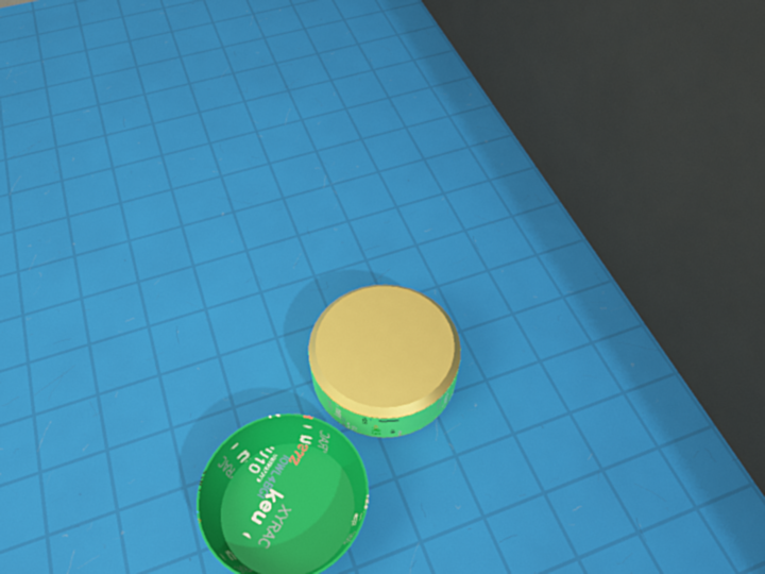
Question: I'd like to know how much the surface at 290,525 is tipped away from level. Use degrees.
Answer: 0

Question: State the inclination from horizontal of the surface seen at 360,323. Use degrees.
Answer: 0

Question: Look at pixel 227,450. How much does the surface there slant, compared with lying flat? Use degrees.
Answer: 76

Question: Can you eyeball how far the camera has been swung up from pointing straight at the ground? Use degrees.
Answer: 34

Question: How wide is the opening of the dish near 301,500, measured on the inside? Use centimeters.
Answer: 8.2

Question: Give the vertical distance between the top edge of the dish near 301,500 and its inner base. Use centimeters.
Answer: 2.3

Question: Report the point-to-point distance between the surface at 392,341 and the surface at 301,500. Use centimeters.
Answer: 9.7

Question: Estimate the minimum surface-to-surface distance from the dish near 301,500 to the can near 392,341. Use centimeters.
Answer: 1.1

